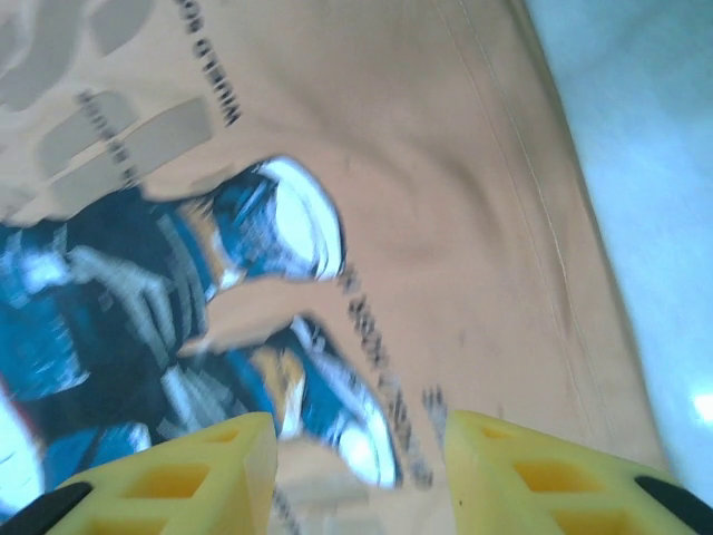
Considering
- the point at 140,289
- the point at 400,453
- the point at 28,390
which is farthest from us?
the point at 28,390

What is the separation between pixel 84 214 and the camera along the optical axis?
0.666 ft

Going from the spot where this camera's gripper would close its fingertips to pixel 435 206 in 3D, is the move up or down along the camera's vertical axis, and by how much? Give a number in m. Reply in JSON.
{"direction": "up", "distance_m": 0.056}

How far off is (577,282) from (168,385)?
18.7 centimetres

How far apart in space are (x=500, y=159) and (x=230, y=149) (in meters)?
0.100

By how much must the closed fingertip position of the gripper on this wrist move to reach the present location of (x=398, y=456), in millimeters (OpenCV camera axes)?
(18, 44, 90)

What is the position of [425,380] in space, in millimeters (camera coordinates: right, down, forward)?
(29, 43, 169)

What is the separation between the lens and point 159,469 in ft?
0.231

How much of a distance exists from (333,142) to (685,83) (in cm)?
10.5

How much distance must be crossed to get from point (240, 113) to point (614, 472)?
0.512ft

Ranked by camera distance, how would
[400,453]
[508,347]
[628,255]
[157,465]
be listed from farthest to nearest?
[400,453] → [508,347] → [628,255] → [157,465]

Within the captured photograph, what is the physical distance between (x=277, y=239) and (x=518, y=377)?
0.341 feet

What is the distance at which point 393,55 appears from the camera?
141 mm

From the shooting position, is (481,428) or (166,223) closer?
(481,428)

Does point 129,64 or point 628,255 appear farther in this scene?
point 129,64

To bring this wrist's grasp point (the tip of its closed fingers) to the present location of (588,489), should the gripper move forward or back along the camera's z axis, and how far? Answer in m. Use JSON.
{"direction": "back", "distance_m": 0.031}

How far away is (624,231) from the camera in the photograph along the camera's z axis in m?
0.134

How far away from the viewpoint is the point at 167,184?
18.3 centimetres

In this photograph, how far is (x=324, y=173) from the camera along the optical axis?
6.29 inches

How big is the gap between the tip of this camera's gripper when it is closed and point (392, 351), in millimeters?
79

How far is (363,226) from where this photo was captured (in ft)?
0.527

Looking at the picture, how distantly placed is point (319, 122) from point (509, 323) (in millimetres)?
98

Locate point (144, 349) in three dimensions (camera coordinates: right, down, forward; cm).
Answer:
(-10.2, 3.9, 21.4)

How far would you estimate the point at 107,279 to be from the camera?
0.685 feet

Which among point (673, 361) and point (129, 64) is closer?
point (673, 361)

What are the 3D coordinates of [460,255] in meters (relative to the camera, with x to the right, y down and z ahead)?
(0.038, -0.005, 0.152)

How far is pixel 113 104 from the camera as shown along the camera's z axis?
0.594ft
